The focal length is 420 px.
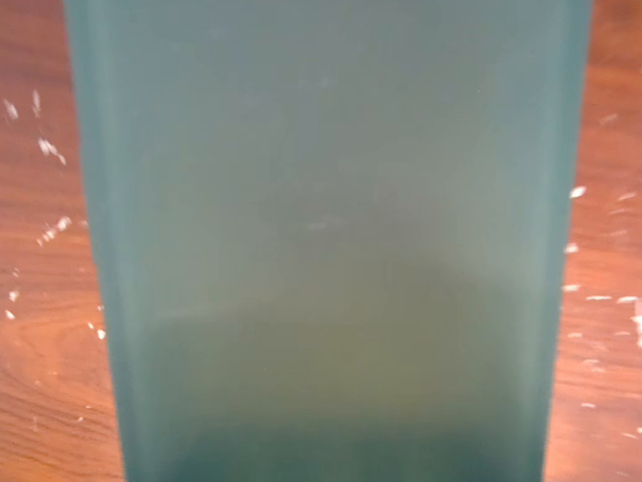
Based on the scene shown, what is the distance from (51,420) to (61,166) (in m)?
0.110

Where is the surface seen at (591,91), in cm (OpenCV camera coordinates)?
(12.9, -6.6, 19.0)

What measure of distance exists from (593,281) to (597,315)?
0.058 feet

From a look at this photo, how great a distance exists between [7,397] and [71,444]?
0.035 meters

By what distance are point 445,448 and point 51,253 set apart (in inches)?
7.32

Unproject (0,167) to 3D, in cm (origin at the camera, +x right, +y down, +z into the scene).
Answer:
(-13.6, -3.0, 18.2)

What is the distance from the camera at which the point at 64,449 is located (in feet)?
0.677

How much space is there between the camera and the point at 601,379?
21.9 centimetres

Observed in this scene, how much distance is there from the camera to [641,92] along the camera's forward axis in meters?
0.192

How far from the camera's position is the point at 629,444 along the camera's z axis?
22.7 centimetres

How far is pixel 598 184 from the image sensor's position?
199 mm

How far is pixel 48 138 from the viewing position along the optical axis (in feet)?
0.594

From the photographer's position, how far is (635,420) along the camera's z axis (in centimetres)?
22.5

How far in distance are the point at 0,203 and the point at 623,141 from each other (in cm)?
28.7

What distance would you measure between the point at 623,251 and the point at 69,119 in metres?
0.267

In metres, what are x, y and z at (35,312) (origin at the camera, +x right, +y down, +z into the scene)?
(-0.127, 0.029, 0.194)

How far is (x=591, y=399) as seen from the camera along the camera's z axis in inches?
8.68

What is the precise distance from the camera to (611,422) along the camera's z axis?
0.735 ft
